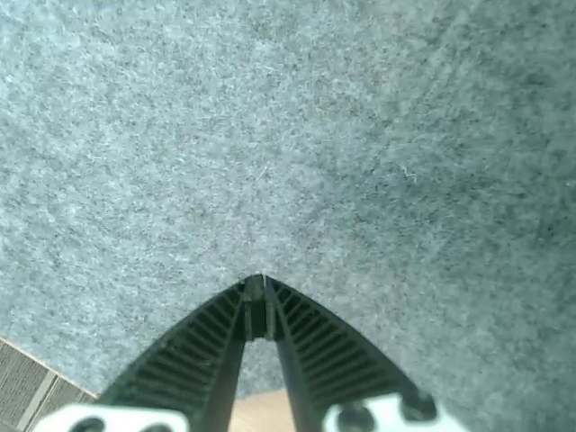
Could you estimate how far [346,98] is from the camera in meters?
0.171

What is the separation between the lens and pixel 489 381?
190mm

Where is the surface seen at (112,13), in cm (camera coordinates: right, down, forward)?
(-7.3, -8.6, 17.2)

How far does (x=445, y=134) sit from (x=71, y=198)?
170 mm

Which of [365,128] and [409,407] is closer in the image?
[409,407]

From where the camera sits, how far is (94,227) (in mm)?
193

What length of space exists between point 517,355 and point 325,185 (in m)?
0.119

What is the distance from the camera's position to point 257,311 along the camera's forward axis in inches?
4.62

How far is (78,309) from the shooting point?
203mm

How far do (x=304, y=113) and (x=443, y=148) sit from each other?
0.060 m

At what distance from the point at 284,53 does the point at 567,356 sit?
186 millimetres

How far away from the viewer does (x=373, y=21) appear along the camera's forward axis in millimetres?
164

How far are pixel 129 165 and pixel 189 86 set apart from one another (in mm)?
45

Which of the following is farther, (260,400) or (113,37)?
(260,400)

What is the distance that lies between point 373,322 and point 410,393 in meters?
0.113

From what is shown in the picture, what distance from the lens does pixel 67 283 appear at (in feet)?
0.657

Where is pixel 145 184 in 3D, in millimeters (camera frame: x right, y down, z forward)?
(-65, -15, 187)

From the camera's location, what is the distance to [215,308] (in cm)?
11.3

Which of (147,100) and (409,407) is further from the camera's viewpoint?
(147,100)

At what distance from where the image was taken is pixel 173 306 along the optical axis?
20.0 centimetres

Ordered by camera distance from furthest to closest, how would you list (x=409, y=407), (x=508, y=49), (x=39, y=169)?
1. (x=39, y=169)
2. (x=508, y=49)
3. (x=409, y=407)

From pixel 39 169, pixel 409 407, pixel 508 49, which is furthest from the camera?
pixel 39 169

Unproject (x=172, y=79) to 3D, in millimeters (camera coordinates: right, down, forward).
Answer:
(-49, -59, 176)
